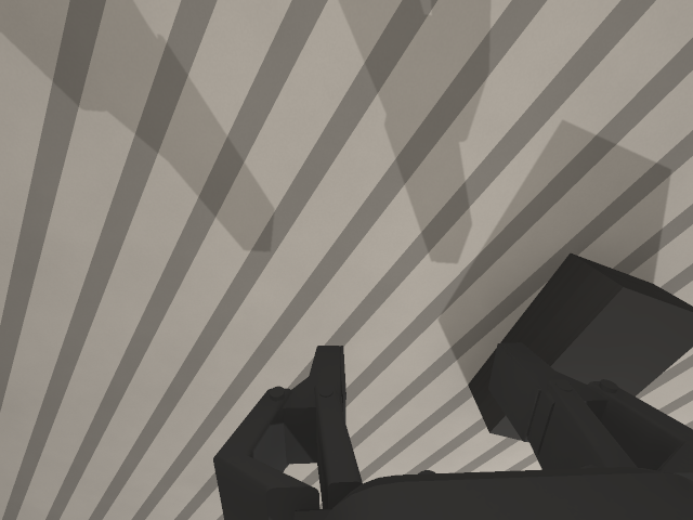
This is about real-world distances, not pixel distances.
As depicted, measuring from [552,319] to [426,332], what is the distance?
5.5 centimetres

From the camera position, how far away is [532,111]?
4.19 inches

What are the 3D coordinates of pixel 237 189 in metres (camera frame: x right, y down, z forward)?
(-0.043, -0.028, 0.118)

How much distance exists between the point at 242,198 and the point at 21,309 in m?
0.126

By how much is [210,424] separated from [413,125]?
0.653 ft

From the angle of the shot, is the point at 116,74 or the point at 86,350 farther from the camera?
the point at 86,350

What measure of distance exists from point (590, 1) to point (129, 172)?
16.7 cm

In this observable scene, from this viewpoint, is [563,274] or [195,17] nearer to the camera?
[195,17]

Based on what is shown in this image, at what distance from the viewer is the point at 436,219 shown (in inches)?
4.90

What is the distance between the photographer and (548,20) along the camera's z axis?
9.5 centimetres

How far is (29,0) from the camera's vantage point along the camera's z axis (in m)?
0.091

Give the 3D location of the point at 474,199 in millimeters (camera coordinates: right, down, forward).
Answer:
(52, -24, 121)

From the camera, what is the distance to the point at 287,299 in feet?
0.466

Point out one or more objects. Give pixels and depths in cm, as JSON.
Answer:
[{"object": "block", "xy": [595, 333], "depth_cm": 11.7}]

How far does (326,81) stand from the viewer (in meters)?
0.102

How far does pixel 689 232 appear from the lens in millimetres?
128

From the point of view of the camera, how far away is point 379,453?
19.9 centimetres

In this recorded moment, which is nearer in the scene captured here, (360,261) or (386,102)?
(386,102)
